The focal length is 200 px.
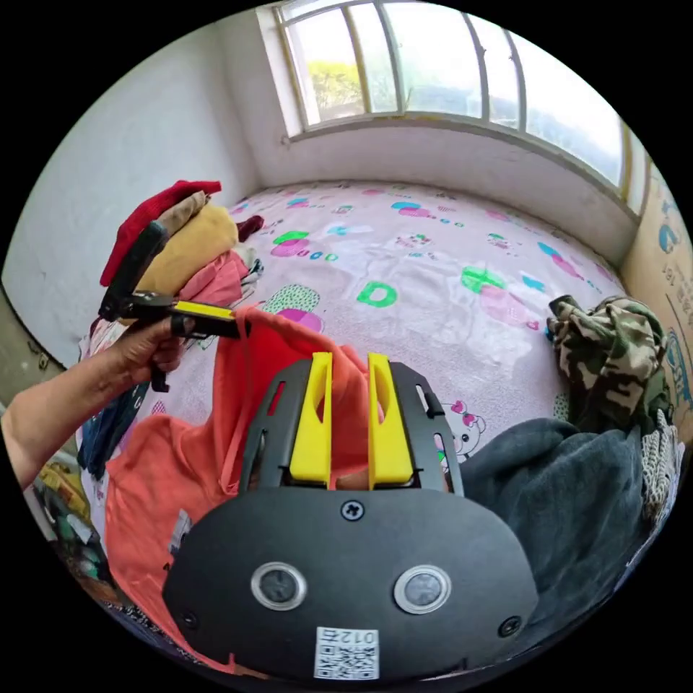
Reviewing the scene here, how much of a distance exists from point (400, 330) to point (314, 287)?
295 millimetres

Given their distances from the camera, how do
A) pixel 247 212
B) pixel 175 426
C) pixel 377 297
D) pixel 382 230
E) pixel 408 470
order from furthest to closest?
pixel 247 212, pixel 382 230, pixel 377 297, pixel 175 426, pixel 408 470

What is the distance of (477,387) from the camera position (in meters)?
0.365

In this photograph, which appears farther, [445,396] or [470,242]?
[470,242]

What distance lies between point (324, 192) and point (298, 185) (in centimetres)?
63.0

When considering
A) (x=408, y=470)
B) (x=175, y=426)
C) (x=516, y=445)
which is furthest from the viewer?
(x=175, y=426)

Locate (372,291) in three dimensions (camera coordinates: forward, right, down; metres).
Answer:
(0.549, 0.074, -0.171)

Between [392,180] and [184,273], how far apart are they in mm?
1598

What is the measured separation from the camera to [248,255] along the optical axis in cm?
58.7

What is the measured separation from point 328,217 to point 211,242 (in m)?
0.660

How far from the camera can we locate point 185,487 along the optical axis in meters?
0.288

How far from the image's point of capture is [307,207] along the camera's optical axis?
41.96 inches

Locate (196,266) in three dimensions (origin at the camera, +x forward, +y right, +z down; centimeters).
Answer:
(45.4, -42.5, -24.8)

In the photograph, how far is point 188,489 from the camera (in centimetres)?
28.6

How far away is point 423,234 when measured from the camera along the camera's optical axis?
27.74 inches

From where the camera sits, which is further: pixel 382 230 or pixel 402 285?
pixel 382 230

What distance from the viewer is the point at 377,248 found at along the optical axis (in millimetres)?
674

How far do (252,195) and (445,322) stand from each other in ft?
7.961

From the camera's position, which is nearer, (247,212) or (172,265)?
(172,265)

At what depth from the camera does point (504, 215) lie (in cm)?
82.9

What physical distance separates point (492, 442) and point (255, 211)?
1.853m

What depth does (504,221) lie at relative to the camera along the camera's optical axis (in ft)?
2.539

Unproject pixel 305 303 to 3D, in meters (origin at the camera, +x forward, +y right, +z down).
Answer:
(0.562, -0.115, -0.141)
